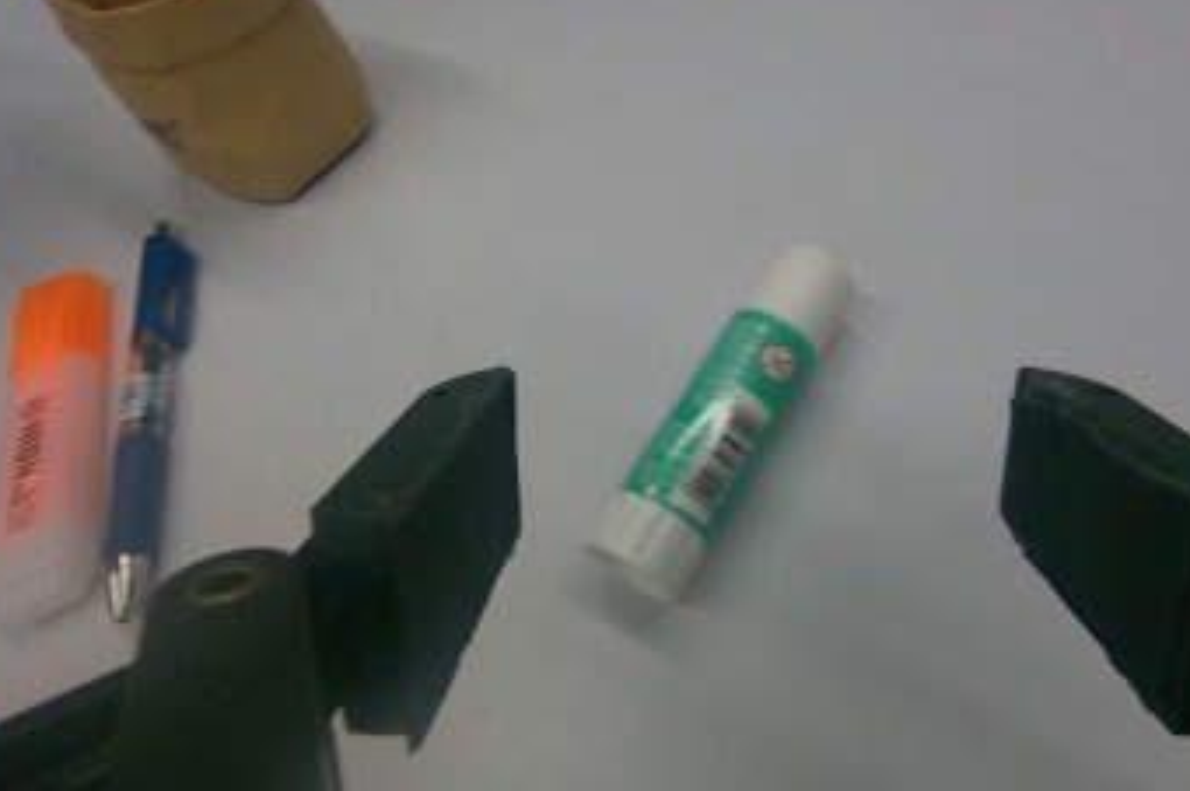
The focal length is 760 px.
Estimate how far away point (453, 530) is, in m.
0.077
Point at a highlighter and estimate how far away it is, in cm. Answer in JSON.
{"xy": [40, 554], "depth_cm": 19.7}
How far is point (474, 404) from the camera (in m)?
0.087
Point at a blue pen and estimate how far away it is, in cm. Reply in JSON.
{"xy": [166, 285], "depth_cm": 25.0}
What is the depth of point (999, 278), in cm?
21.7
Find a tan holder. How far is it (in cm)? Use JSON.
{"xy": [204, 36], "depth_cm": 22.4}
